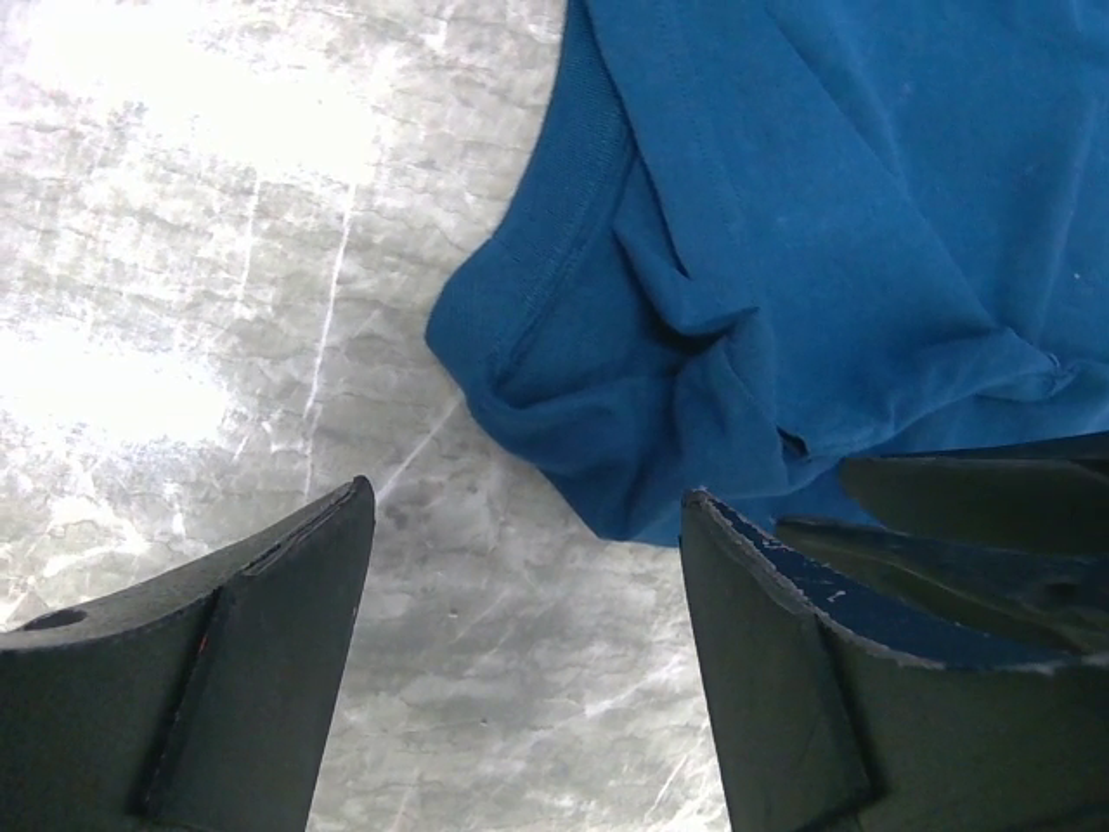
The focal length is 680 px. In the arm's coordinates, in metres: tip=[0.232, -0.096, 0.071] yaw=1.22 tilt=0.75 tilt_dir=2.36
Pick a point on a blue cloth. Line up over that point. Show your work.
Blue cloth: pixel (799, 241)
Going straight down, the gripper lands at: (460, 438)
Offset right in the image ≈ 0.107 m
Offset up in the image ≈ 0.060 m
Image right, in the arm's axes = (cos(yaw), sin(yaw)) = (cos(1.22), sin(1.22)) = (0.344, 0.939)
Image up, in the arm's axes = (-sin(yaw), cos(yaw)) = (-0.939, 0.344)
Move = offset right × image right + offset up × image up = 0.107 × (0.344, 0.939) + 0.060 × (-0.939, 0.344) = (-0.020, 0.121) m
New position = tip + move = (0.232, -0.096) + (-0.020, 0.121) = (0.212, 0.025) m
Length of the move = √((-0.020)² + 0.121²) = 0.123 m
Lined up to begin with (within 0.02 m)? 0.123 ≥ 0.02, so no
